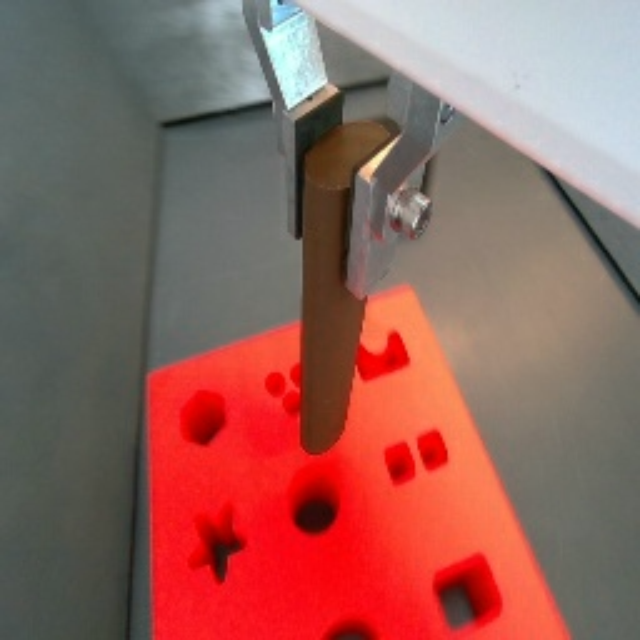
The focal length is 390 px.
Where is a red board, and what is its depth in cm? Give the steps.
Location: (408, 528)
Endpoints: (151, 463), (491, 463)
Size in pixels = 491 − 151 = 340 px
Real size ≈ 23.8 cm
Depth = focal length × real size ÷ size in pixels = 390 × 23.8 ÷ 340 = 27.3 cm
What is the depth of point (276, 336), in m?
0.328
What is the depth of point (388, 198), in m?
0.113
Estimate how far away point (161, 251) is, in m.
0.456
